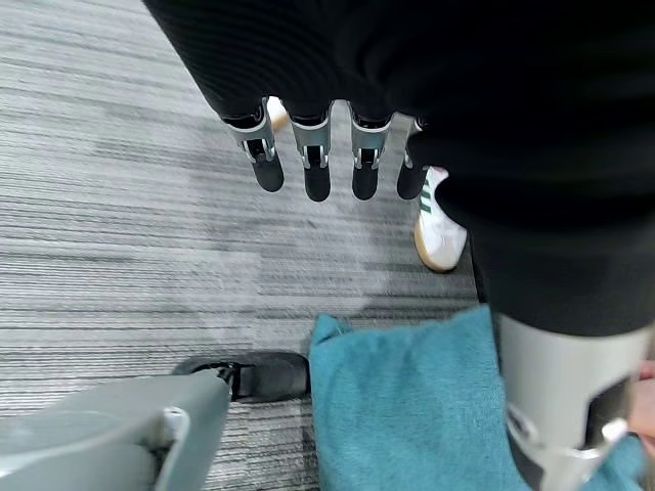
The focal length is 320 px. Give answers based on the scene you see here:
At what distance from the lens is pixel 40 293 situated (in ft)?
1.414

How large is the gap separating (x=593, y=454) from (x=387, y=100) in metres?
0.087

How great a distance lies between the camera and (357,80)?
0.240 ft

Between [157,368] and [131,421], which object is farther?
[157,368]

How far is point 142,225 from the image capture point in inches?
19.11

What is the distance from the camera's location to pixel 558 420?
69 mm

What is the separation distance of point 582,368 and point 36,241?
604mm

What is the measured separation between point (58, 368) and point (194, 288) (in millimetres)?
190

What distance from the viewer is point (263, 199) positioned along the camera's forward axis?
533mm

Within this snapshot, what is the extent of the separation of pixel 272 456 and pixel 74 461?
37.7cm

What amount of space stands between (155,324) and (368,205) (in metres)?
0.389

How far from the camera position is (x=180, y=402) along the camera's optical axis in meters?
0.185

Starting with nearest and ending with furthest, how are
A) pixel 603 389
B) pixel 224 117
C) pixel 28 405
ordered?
pixel 603 389, pixel 224 117, pixel 28 405

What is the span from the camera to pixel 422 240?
0.568 m

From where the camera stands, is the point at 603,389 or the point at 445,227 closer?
the point at 603,389

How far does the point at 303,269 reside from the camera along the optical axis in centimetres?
51.8

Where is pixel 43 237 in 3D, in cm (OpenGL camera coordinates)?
(-40.8, 3.7, -45.0)

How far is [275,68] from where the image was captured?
7.2 centimetres

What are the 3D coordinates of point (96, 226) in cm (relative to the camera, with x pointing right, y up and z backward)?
(-34.8, 5.5, -47.1)

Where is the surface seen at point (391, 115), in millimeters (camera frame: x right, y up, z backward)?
(26, 69, -148)

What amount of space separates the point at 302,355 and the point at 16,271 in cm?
40.4

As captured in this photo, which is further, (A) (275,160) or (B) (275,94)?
(A) (275,160)

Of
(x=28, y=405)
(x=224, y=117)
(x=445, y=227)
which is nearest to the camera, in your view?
(x=224, y=117)
